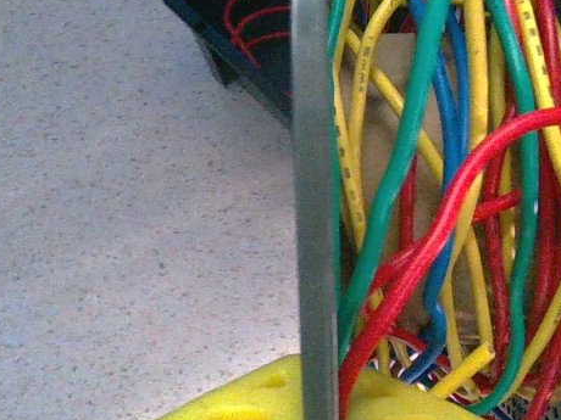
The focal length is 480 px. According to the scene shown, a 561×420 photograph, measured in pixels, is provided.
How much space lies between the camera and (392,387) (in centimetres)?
7.7

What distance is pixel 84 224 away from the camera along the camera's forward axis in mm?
373

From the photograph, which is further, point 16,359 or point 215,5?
point 16,359

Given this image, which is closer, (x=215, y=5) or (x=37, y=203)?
(x=215, y=5)

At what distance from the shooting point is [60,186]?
381mm

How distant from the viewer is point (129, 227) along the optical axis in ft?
1.21

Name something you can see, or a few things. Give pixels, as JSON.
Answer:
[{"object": "cables", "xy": [503, 206]}]

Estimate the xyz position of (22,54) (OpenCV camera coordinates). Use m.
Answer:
(-0.212, -0.129, 0.409)

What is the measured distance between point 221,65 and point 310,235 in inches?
12.55

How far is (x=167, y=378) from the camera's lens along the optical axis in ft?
1.12

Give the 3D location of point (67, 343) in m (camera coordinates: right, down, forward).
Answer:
(-0.154, 0.098, 0.356)

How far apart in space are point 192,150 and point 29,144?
0.13m

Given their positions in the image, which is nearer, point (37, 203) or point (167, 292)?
point (167, 292)

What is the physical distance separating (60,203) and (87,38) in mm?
140

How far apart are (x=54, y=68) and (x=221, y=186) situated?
174mm

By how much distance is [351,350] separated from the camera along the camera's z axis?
0.08 meters

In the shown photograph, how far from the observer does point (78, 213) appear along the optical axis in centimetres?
37.5

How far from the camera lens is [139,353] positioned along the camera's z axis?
1.143 feet
